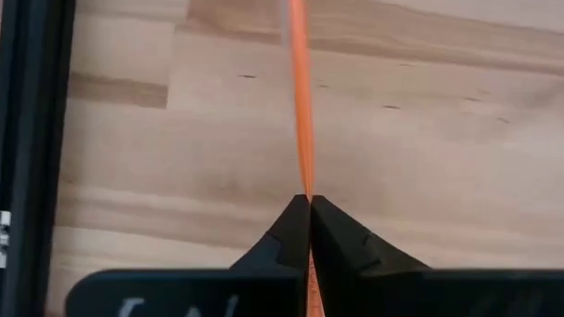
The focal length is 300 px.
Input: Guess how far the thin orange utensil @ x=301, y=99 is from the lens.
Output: 159 millimetres
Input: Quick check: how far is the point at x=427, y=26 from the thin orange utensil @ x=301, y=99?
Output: 78 millimetres
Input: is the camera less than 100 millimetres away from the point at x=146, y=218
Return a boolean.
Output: false
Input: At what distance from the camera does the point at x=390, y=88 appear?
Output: 159 millimetres
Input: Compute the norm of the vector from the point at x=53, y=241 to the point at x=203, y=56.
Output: 126 millimetres
